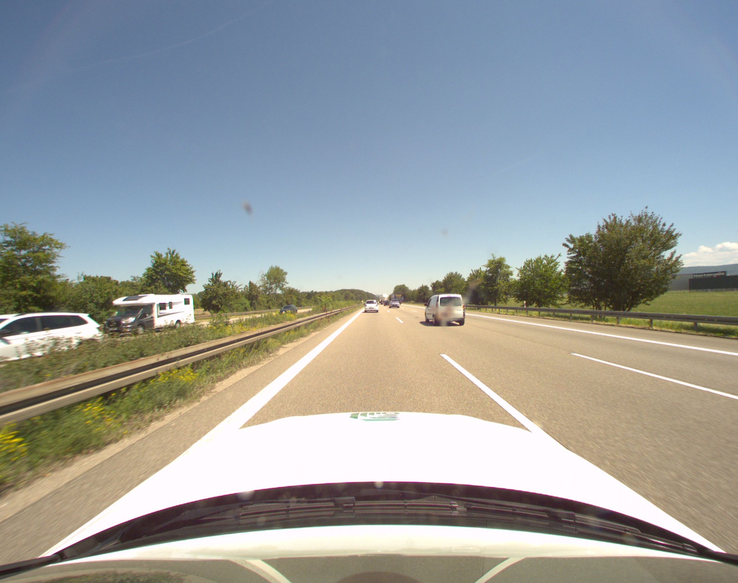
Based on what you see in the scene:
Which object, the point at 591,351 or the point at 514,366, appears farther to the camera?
the point at 591,351

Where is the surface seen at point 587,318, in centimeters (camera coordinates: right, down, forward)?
(1554, 190, 2148)

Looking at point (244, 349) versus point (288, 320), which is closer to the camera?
point (244, 349)

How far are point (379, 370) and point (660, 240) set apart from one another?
23793 mm

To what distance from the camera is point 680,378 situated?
218 inches

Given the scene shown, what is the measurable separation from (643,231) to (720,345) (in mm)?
13961

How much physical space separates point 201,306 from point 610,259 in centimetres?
3291

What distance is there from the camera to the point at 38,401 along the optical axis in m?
3.07

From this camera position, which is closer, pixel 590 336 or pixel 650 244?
pixel 590 336

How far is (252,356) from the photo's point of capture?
7.69 m

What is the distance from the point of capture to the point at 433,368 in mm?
6615

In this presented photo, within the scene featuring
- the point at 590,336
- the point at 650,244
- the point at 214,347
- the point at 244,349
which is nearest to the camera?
the point at 214,347

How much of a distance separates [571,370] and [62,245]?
114ft

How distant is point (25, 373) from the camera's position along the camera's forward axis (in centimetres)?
384

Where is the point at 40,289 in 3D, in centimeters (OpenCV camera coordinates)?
(-2463, -8, 2297)

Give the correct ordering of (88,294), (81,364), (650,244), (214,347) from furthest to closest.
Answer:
1. (88,294)
2. (650,244)
3. (214,347)
4. (81,364)

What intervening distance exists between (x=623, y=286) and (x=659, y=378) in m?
19.9

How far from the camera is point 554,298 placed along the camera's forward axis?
114 ft

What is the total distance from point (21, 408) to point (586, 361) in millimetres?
9504

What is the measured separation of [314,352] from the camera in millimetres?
9052

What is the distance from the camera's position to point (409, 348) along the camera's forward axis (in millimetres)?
9235

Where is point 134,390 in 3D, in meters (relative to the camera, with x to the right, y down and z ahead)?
(-3.27, 1.36, 4.24)

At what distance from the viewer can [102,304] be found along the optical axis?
28112 mm
